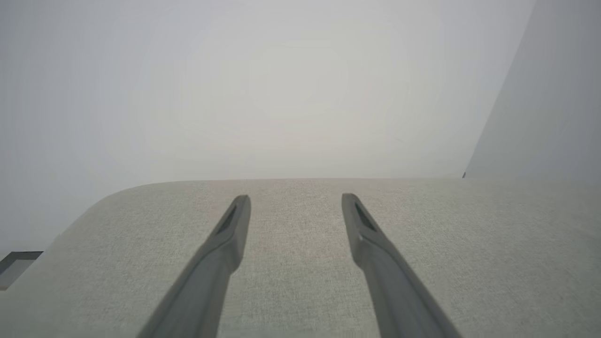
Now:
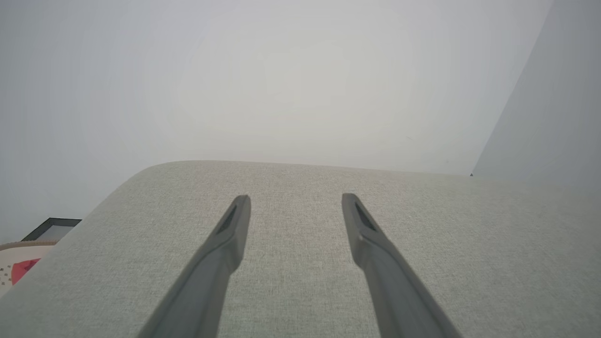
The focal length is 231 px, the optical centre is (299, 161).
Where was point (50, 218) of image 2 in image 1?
[12, 252]
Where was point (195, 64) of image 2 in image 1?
[158, 72]
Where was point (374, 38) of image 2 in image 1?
[357, 34]
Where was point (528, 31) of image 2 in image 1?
[517, 20]
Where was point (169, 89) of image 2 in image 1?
[131, 102]
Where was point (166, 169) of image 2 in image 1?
[127, 198]
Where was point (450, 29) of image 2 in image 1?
[437, 21]
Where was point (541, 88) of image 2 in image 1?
[532, 79]
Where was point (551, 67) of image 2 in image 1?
[541, 57]
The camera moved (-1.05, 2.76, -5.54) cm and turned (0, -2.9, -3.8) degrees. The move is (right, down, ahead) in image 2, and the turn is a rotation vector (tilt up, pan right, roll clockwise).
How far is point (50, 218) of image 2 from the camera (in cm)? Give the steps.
Match in image 1: (12, 252)
Lens distortion: too large to triangulate
Depth ≈ 73.6 cm
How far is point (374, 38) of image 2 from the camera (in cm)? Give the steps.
Match in image 1: (357, 34)
Lens distortion: small
Without the rotation = (357, 34) rotated by (0, 2.9, 3.8) degrees = (378, 37)
Parallax in x = 378 - 374 = 4 px, too small to triangulate
Depth ≈ 55.1 cm
